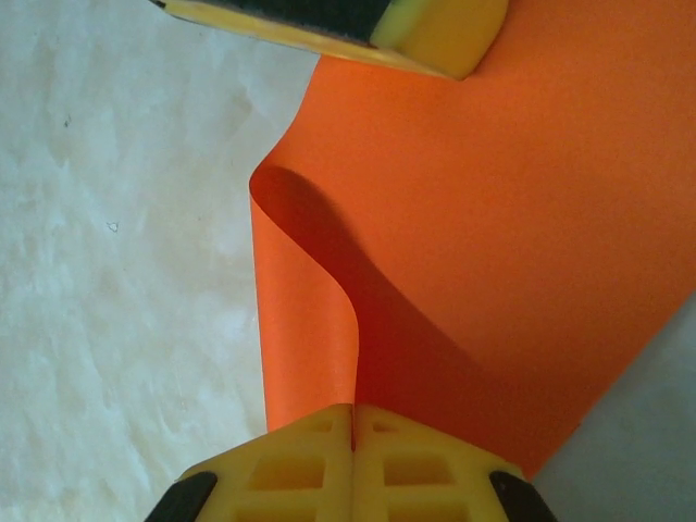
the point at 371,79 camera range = 10 centimetres
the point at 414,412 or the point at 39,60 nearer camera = the point at 414,412
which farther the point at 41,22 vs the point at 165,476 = the point at 41,22
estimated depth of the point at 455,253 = 9 centimetres
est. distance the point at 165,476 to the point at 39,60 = 19 centimetres
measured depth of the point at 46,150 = 19 centimetres
